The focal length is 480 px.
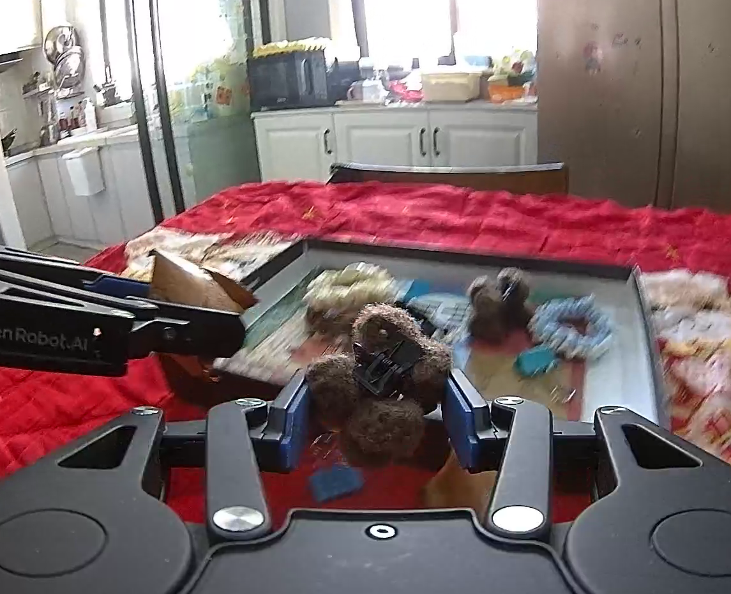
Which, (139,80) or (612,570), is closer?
(612,570)

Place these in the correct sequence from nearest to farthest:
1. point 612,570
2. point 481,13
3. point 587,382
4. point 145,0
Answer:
point 612,570 < point 587,382 < point 145,0 < point 481,13

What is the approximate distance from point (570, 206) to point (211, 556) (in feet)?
2.084

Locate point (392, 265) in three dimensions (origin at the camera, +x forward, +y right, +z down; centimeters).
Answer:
(44.5, 2.6, -3.0)

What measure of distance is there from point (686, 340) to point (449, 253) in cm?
22.1

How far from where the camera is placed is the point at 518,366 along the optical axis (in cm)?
30.4

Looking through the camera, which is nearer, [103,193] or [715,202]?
[715,202]

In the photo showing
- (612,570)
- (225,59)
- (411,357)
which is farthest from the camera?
(225,59)

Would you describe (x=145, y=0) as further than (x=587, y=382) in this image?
Yes

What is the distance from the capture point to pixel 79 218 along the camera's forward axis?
9.553 ft

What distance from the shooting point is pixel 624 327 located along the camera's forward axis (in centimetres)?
32.3

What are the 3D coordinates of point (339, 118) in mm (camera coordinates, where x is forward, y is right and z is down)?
(1981, -118, -778)

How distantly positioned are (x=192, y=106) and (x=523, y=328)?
208.5 centimetres

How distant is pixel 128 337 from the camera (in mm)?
132

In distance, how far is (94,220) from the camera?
2.833m

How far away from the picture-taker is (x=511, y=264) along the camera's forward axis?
1.314 feet

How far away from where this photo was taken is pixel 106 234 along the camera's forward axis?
2.812 meters

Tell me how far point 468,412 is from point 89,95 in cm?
426.3

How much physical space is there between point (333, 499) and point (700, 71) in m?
1.462

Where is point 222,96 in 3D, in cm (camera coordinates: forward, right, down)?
(213.6, -71.7, -98.0)

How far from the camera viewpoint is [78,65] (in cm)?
308.9

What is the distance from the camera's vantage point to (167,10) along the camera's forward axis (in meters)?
1.696

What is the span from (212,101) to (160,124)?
0.361 m
